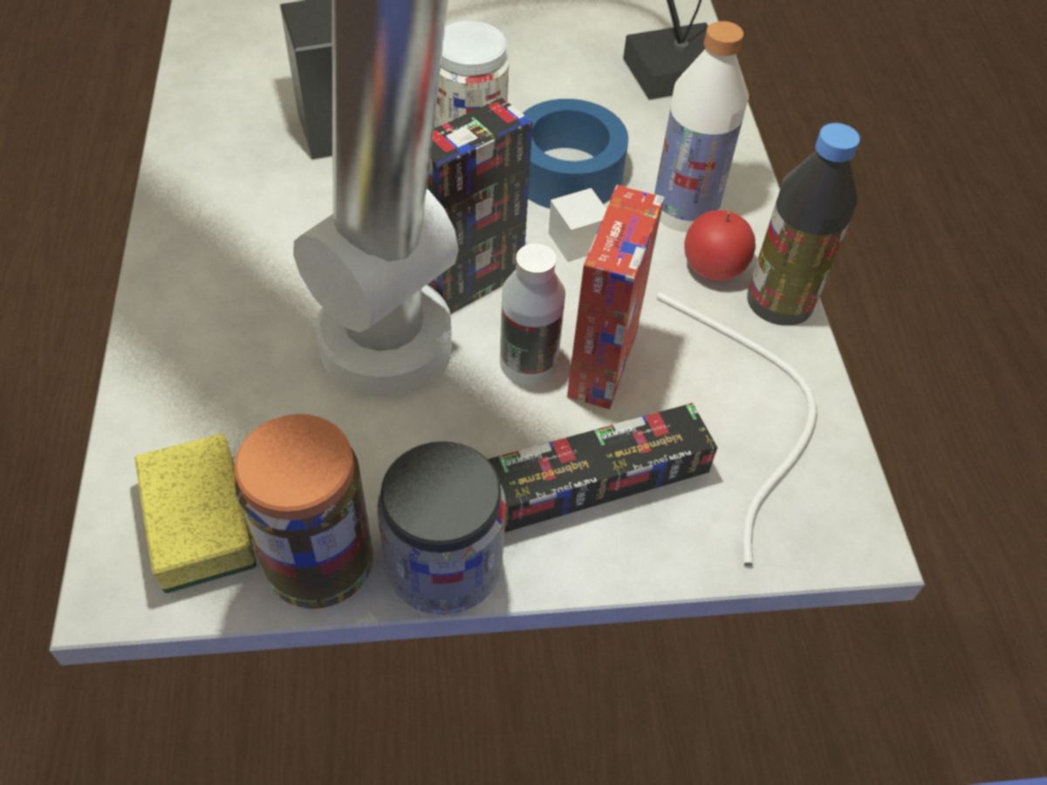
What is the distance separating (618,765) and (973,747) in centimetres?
57.8

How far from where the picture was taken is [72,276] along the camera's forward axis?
2.165 meters

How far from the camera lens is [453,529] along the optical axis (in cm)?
65.3

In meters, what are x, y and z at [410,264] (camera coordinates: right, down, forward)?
(-0.084, -0.095, 0.757)

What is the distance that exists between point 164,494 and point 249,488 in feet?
0.492

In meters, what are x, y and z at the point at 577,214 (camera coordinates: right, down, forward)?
(0.049, -0.163, 0.926)

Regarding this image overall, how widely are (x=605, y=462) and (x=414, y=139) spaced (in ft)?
0.918

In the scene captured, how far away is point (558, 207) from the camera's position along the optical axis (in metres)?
0.931

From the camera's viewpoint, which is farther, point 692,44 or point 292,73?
point 692,44

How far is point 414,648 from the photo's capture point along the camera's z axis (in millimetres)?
1698

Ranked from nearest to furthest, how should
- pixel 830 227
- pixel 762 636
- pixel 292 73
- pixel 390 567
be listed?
pixel 390 567, pixel 830 227, pixel 292 73, pixel 762 636

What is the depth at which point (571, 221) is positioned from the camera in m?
0.921

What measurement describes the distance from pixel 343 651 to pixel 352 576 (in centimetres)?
103.9

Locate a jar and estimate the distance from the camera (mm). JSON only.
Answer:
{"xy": [441, 527], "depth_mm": 654}

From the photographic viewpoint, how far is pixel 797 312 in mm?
897

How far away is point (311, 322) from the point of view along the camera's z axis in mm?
891

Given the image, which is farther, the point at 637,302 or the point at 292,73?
the point at 292,73

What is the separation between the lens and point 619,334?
770mm
